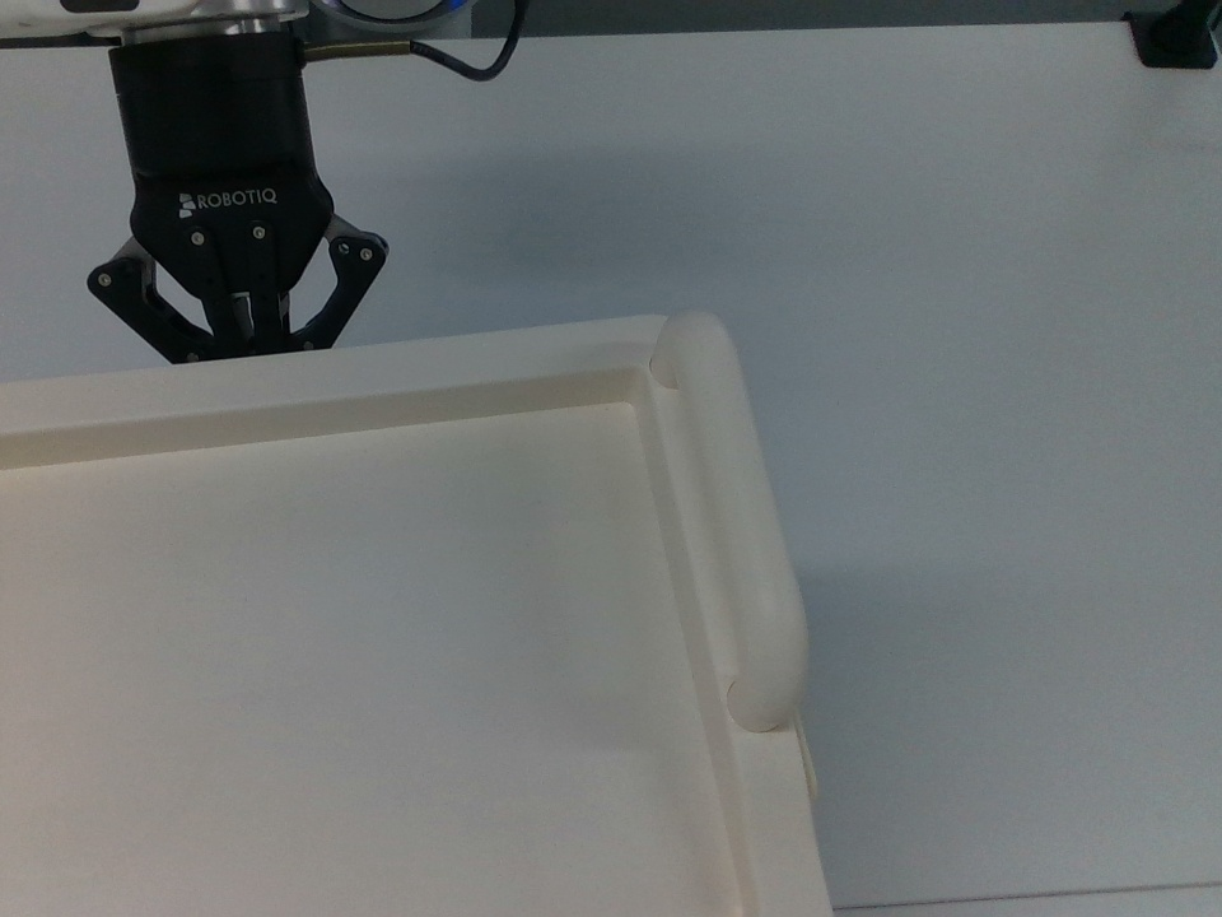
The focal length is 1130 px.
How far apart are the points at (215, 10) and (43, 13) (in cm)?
6.3
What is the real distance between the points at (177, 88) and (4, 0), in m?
0.066
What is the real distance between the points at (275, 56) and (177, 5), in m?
0.042
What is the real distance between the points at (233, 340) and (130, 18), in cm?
13.1
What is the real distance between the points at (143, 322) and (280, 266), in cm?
6.4
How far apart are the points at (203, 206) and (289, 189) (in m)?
0.037
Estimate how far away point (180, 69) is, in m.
0.426
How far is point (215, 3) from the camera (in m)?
0.415
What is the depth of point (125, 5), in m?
0.399
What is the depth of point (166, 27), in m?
0.428
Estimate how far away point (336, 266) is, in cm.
48.3
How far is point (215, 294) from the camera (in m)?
0.473
